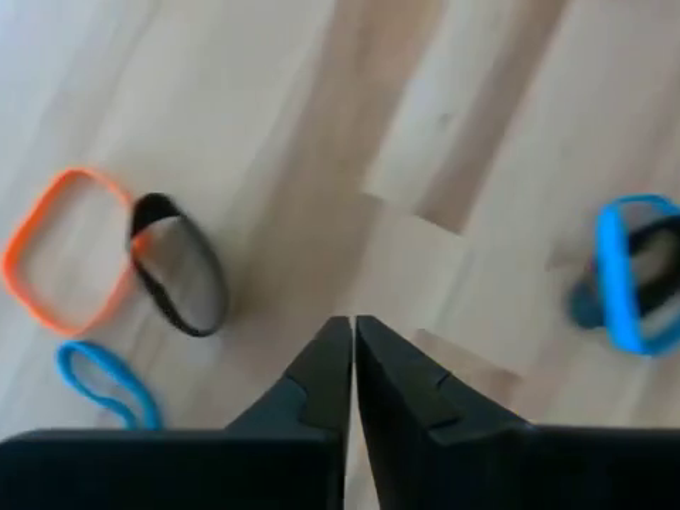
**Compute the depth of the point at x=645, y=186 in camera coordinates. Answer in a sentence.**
It's 18.5 cm away.

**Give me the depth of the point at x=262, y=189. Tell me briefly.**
Maybe 18.2 cm.

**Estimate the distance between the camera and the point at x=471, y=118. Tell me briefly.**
18.6 cm.

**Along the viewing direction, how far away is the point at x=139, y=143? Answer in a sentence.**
The depth is 18.2 cm.

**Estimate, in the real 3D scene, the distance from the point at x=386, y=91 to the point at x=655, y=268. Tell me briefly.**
Roughly 12.6 cm in a straight line.

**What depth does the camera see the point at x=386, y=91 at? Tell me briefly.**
Around 18.6 cm.

